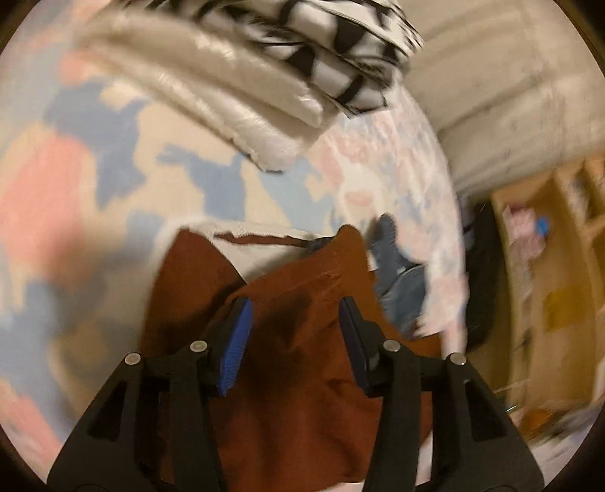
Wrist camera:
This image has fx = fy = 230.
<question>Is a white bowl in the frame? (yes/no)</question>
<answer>No</answer>
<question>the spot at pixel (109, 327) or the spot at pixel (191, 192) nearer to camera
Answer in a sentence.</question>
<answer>The spot at pixel (109, 327) sits closer.</answer>
